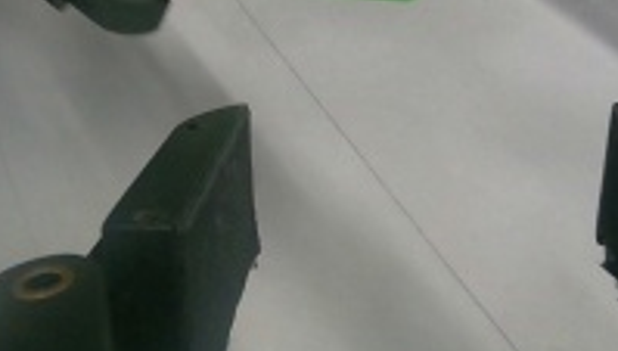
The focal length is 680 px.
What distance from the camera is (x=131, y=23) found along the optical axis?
5.98 inches

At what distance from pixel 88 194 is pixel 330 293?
8.2 centimetres

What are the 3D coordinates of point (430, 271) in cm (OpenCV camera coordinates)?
(3.2, 2.5, 17.5)

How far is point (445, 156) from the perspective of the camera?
19.2cm

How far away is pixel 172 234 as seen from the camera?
0.070 m

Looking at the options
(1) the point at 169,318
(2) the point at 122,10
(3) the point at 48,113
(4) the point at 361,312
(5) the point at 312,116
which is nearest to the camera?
(1) the point at 169,318

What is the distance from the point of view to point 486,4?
21.9 cm

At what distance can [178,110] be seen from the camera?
0.220 metres

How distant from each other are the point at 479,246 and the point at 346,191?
4.0 centimetres

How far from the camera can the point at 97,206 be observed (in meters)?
0.206

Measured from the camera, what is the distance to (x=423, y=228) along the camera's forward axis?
18.1 cm

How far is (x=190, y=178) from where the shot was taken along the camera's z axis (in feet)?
0.260

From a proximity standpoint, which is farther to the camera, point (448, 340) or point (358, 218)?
point (358, 218)

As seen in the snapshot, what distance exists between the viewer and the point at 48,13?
0.256 metres

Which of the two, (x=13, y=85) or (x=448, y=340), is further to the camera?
(x=13, y=85)

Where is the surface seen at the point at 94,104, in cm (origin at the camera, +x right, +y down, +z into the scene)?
(-7.0, -2.4, 22.8)

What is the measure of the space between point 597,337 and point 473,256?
0.035 metres

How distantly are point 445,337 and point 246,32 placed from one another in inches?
4.91

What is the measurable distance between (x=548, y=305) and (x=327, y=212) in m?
0.063

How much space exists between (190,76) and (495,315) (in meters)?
0.125

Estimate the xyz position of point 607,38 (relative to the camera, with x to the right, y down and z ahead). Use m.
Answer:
(0.094, -0.043, 0.202)

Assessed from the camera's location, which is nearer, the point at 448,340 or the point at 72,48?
the point at 448,340

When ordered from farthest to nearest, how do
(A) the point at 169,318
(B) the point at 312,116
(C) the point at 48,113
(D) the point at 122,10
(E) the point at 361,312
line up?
(C) the point at 48,113
(B) the point at 312,116
(E) the point at 361,312
(D) the point at 122,10
(A) the point at 169,318
